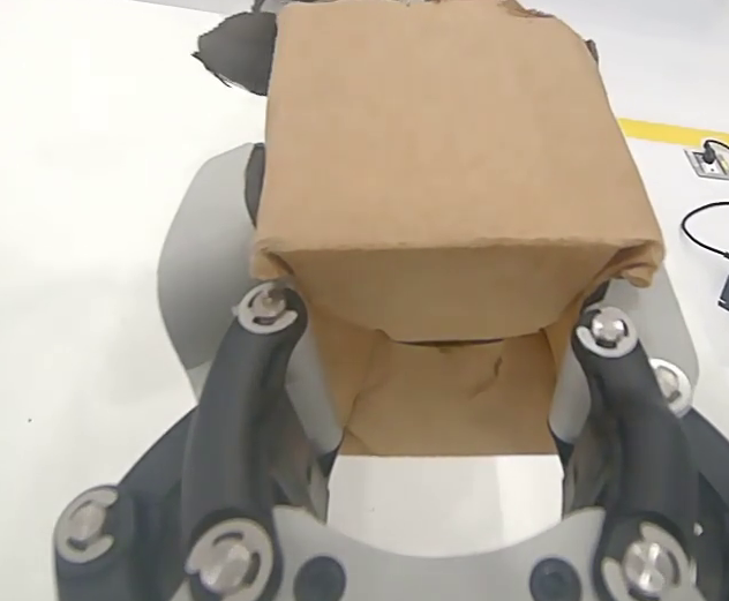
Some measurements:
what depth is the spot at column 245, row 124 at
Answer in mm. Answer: 428 mm
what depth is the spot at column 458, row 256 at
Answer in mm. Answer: 91 mm
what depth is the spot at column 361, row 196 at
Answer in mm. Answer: 95 mm
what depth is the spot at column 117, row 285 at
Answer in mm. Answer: 331 mm
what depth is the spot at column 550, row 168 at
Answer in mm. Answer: 94 mm
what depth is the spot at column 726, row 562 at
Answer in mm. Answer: 69 mm
